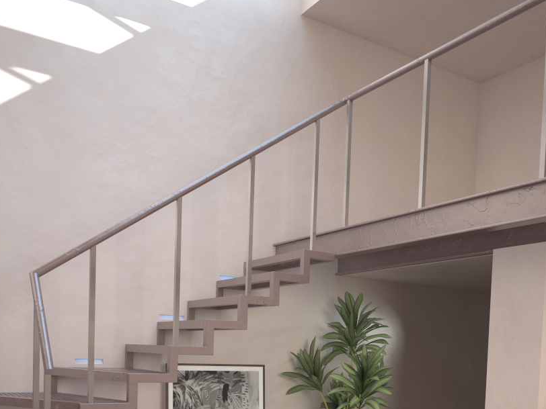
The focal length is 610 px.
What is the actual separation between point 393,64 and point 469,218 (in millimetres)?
3216

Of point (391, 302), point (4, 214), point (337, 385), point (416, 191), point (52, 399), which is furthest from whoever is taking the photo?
point (416, 191)

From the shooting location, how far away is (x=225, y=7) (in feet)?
18.5

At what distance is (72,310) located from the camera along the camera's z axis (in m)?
4.48

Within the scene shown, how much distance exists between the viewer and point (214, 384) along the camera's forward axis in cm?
481

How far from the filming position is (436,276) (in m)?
5.57

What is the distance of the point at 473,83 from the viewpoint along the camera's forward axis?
23.5 feet

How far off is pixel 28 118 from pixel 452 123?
4.27m

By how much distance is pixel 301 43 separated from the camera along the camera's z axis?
601 centimetres

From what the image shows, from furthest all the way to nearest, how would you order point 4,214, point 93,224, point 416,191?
point 416,191, point 93,224, point 4,214

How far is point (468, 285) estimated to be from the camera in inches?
242

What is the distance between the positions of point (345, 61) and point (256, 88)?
105 centimetres

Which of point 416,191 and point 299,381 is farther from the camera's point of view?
point 416,191

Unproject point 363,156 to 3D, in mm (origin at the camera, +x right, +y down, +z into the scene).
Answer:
(866, -438, 6190)

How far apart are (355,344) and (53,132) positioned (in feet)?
9.44

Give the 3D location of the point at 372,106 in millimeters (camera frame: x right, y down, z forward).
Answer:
(953, -898, 6343)

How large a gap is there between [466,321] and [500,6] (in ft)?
9.75

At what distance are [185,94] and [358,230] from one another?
1825 mm

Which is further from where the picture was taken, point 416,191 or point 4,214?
point 416,191

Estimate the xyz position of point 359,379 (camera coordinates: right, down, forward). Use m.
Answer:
(0.68, 1.34, 4.64)

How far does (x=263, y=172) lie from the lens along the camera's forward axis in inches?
219

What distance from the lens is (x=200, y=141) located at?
5.29 meters

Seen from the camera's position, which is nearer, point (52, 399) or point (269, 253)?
point (52, 399)
